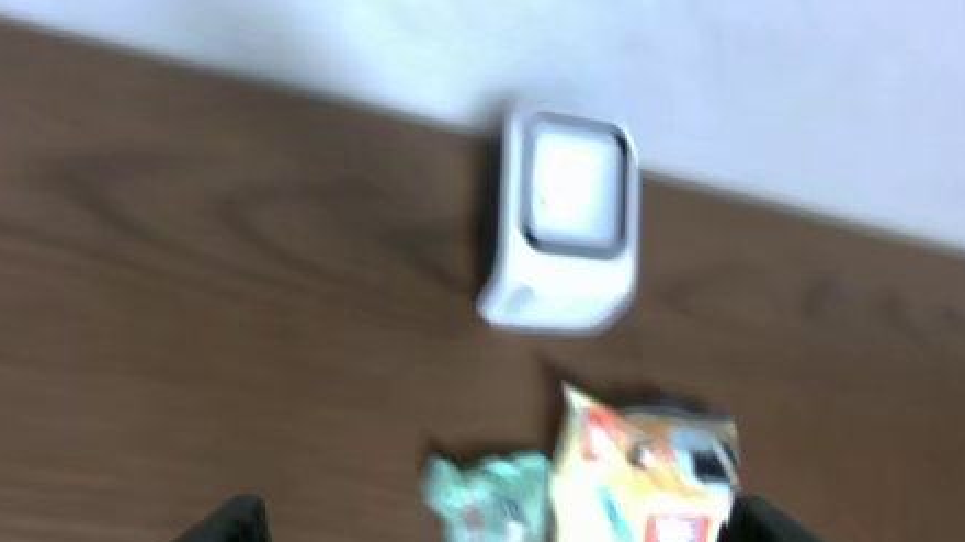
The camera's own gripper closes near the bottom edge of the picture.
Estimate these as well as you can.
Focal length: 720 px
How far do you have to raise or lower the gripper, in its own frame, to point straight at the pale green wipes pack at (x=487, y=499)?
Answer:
down: 7.6 in
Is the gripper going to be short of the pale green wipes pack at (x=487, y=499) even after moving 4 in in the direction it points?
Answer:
yes
